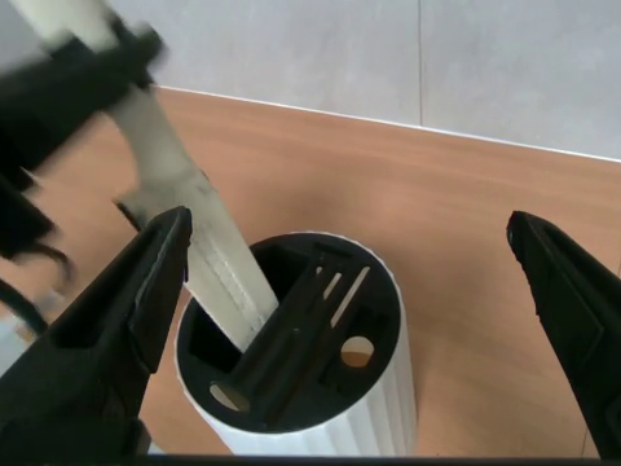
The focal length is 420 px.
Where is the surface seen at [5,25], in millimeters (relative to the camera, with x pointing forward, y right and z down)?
(825, -590, -403)

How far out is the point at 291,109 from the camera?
2.781 feet

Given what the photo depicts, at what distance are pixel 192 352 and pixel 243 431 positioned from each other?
6.7cm

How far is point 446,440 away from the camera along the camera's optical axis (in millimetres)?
387

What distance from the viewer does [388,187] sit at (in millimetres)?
654

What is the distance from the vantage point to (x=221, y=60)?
0.862m

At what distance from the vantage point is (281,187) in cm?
70.9

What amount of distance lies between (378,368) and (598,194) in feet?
1.532

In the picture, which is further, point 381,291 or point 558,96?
point 558,96

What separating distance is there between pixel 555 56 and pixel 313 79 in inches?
15.43

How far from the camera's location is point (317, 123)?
79.6cm

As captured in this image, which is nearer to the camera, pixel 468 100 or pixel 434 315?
pixel 434 315

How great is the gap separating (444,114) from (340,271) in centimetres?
46.3

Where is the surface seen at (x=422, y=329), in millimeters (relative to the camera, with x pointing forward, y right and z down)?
(472, 125, 108)

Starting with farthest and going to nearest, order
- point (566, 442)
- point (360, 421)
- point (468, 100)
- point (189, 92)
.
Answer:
point (189, 92), point (468, 100), point (566, 442), point (360, 421)

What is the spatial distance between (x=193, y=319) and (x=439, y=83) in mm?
517

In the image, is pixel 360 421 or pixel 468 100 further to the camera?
pixel 468 100

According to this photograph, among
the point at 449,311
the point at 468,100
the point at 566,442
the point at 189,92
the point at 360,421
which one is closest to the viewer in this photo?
the point at 360,421

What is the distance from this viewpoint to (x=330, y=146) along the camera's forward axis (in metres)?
0.758

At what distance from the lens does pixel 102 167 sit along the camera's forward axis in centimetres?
88.9

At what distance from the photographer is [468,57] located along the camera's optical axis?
1.870 feet

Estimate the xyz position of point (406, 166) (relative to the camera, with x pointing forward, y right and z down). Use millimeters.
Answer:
(674, 154, -107)

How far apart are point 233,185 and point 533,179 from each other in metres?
0.474
